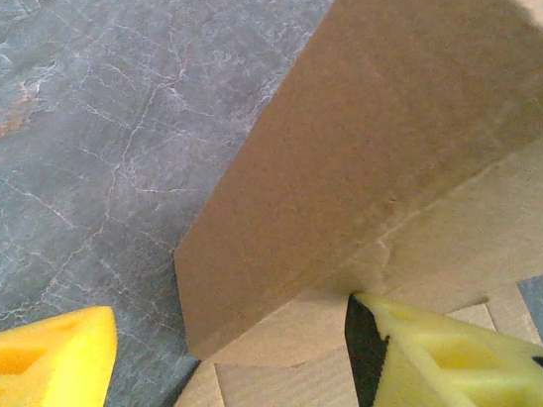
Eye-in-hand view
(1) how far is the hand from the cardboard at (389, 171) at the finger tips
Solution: 5.2 cm away.
